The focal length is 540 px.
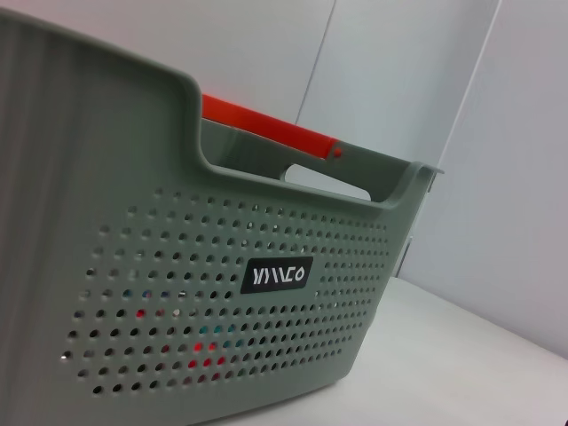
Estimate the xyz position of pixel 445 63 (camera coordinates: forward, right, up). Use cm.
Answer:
(83.7, 25.6, 23.6)

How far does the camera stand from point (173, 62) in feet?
1.675

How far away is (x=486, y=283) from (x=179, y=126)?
761mm

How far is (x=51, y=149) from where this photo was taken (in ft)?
0.687

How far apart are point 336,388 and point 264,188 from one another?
0.232 metres

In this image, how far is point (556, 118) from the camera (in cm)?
82.8

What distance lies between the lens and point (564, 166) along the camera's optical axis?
81.8 cm

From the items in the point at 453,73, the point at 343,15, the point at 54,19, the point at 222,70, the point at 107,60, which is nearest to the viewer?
the point at 107,60

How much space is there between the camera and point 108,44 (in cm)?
20.5

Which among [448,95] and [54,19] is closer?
[54,19]

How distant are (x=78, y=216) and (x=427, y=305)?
700mm

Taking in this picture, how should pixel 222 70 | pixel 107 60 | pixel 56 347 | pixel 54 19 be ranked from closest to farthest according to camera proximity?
1. pixel 107 60
2. pixel 56 347
3. pixel 54 19
4. pixel 222 70

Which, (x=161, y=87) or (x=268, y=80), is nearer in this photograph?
(x=161, y=87)

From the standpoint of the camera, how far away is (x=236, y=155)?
0.575 meters

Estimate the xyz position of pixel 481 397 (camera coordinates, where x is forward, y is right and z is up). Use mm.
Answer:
(534, 199, -177)

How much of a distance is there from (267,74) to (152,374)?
0.399m

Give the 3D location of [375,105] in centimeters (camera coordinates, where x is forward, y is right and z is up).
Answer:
(75.4, 13.6, 15.5)

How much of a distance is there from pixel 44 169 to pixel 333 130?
532 millimetres

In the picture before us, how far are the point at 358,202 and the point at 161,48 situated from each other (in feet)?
0.869

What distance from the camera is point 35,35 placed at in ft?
0.637

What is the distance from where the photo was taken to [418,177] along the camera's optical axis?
1.290 feet

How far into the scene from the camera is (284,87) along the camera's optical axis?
0.620 m
